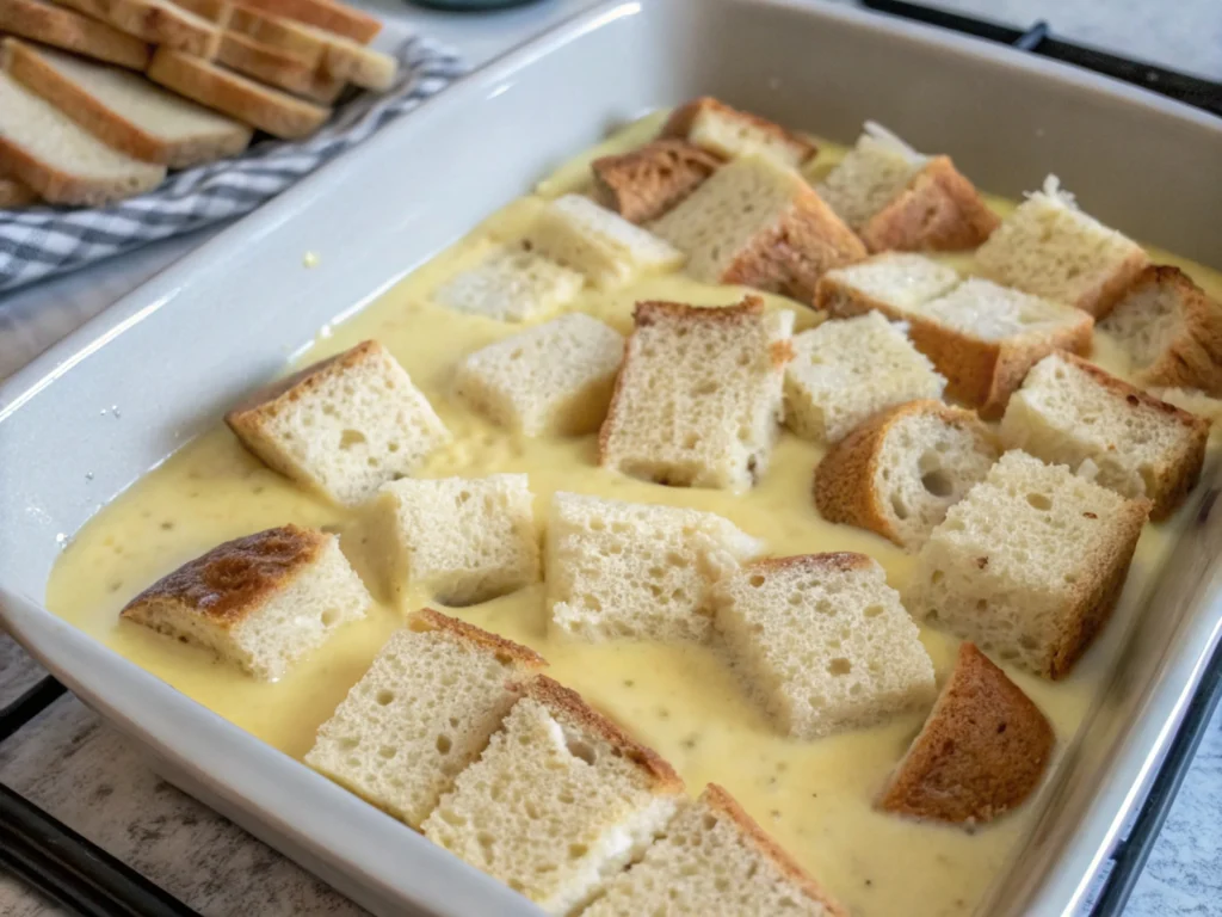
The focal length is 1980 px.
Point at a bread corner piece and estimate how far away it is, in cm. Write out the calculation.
Position in the image: (258, 598)
Endpoints: (123, 617), (363, 586)
Span in pixels = sqrt((363 - 123)^2 + (617 - 586)^2) = 242 px
Real span: about 4.2 cm
Distance from the camera = focal length * real span / span in pixels = 1980 * 4.2 / 242 = 34.4 cm
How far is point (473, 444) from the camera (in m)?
0.395
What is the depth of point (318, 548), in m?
0.347
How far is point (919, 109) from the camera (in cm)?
47.5
